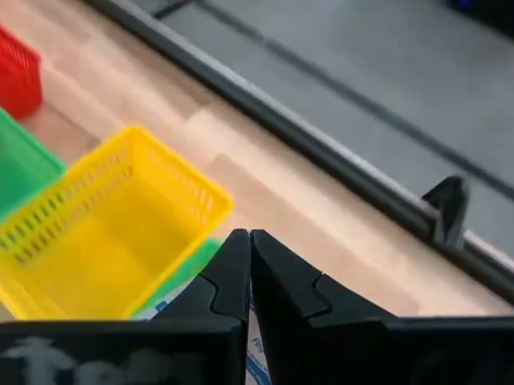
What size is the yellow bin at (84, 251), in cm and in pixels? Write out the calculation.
Real size: about 15.5 cm
Edges: (9, 311), (195, 169)
Apparent size = sqrt((195 - 9)^2 + (311 - 169)^2) = 234 px
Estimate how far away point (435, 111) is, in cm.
169.4
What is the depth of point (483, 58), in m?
1.946
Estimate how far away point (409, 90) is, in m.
1.747
